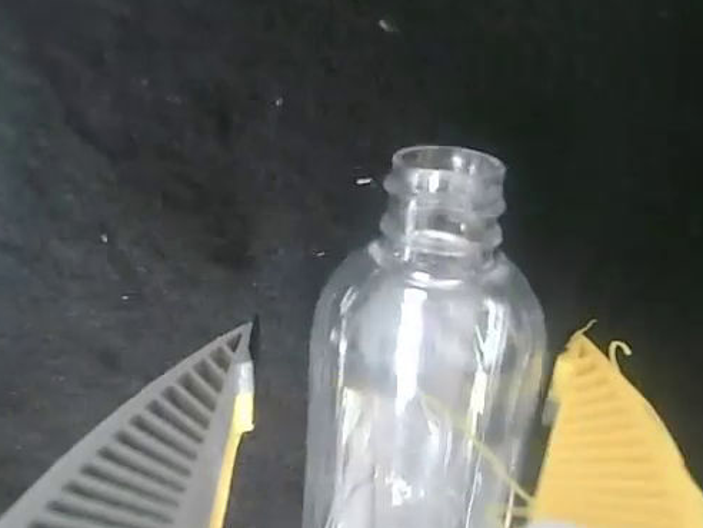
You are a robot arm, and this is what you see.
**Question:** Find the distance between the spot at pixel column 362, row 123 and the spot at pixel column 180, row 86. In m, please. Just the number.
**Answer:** 0.04

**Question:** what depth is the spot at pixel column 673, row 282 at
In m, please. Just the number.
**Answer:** 0.14

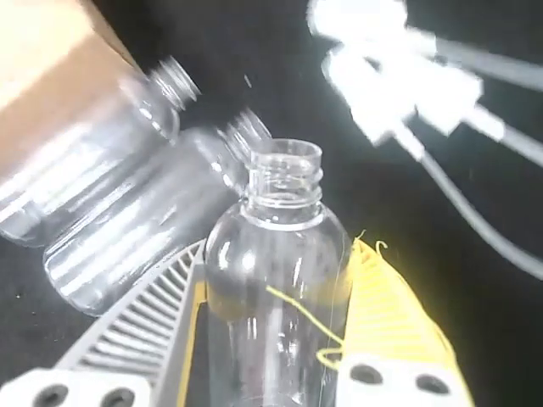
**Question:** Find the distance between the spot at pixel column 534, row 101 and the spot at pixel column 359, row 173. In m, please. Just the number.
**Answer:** 0.08

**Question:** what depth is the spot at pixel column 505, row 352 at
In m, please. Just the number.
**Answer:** 0.16

